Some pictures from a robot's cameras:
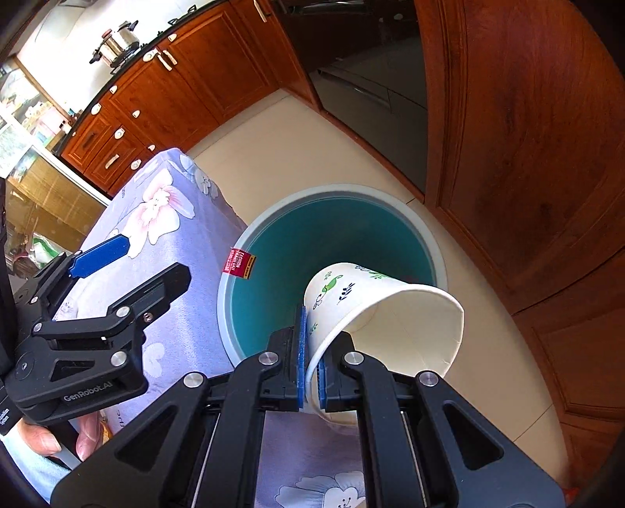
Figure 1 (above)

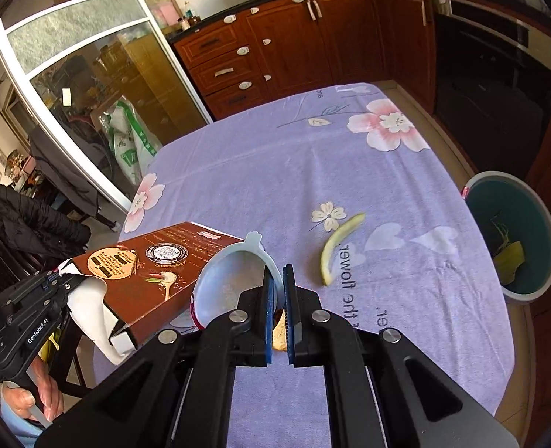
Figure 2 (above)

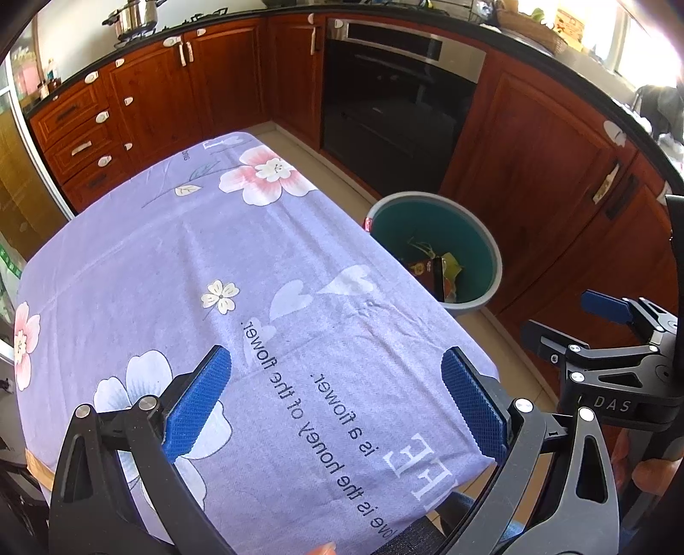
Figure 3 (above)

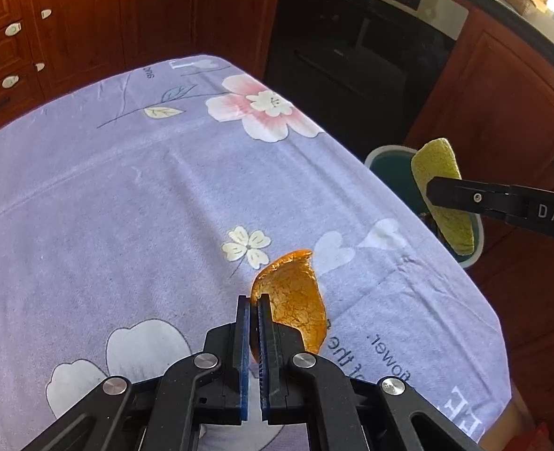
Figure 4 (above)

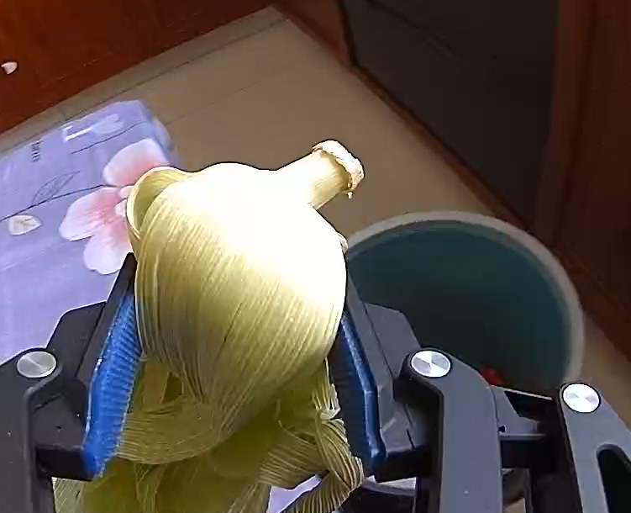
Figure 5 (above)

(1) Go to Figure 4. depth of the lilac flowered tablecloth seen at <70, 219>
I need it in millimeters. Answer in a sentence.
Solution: The lilac flowered tablecloth seen at <70, 219> sits 210 millimetres from the camera.
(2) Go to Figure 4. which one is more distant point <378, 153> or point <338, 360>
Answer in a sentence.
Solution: Between point <378, 153> and point <338, 360>, the one lying at greater depth is point <378, 153>.
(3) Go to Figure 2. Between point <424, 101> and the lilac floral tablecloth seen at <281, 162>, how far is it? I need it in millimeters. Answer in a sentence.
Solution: In the real scene, the lilac floral tablecloth seen at <281, 162> and point <424, 101> are separated by 1049 millimetres, point to point.
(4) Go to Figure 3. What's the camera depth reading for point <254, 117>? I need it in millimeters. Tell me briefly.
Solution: Point <254, 117> lies at roughly 1236 millimetres from the camera.
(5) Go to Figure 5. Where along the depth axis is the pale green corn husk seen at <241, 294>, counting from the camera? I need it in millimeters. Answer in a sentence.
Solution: The depth of the pale green corn husk seen at <241, 294> is 95 millimetres.
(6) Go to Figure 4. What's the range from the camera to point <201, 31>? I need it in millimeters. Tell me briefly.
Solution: Point <201, 31> appears at a camera distance of 1156 millimetres.
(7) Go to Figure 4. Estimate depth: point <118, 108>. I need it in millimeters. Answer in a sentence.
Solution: Seen from the camera, point <118, 108> lies at a depth of 307 millimetres.
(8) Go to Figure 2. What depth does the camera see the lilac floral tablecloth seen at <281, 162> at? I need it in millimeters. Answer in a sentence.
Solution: Relative to the camera, the lilac floral tablecloth seen at <281, 162> sits at a depth of 347 millimetres.
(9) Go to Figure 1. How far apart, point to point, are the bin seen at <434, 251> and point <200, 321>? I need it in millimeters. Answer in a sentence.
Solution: As the crow flies, the bin seen at <434, 251> to point <200, 321> is 231 millimetres.
